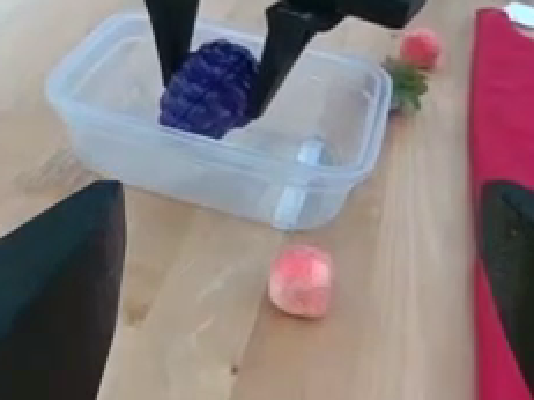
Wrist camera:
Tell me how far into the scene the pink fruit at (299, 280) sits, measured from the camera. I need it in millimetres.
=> 325 mm.
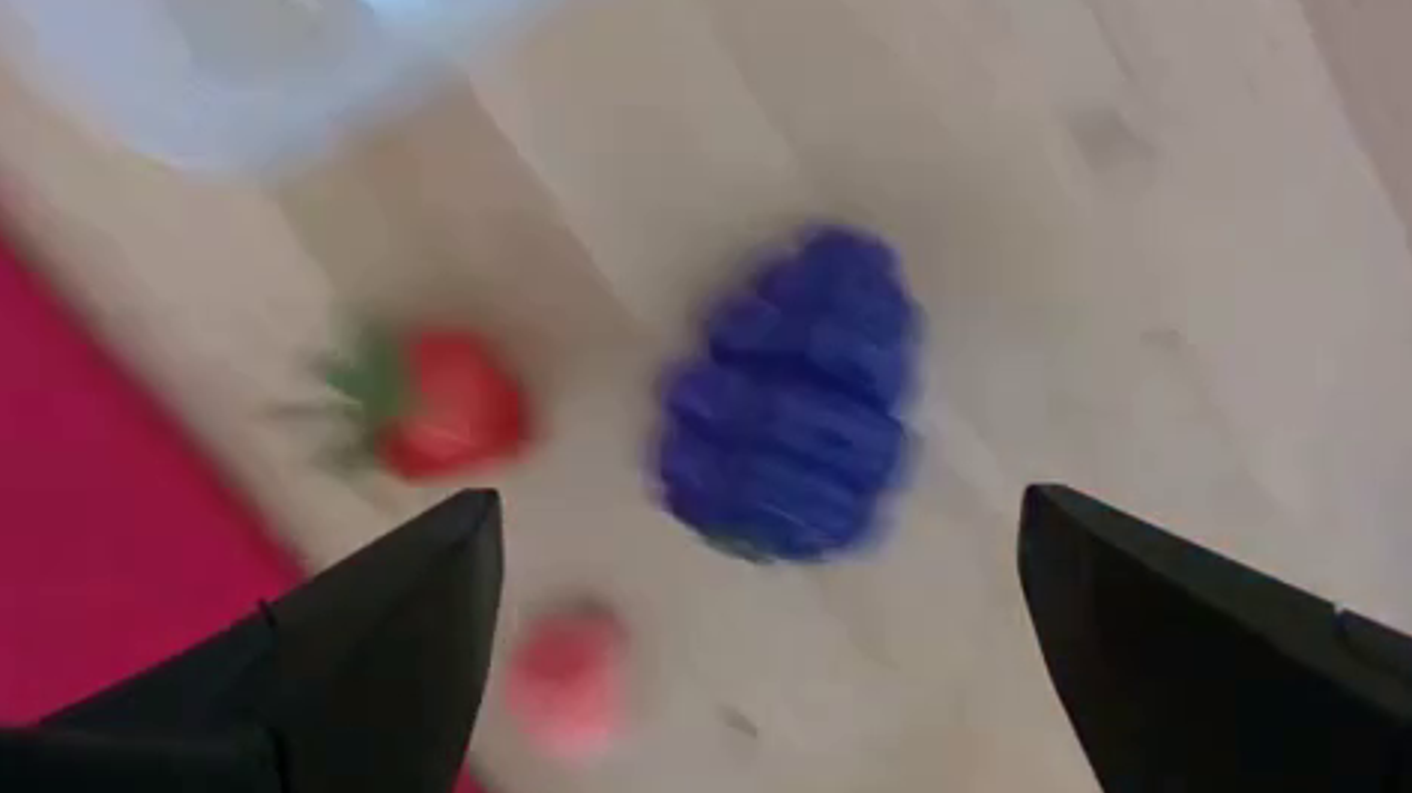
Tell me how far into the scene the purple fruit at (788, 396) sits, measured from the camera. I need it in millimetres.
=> 167 mm.
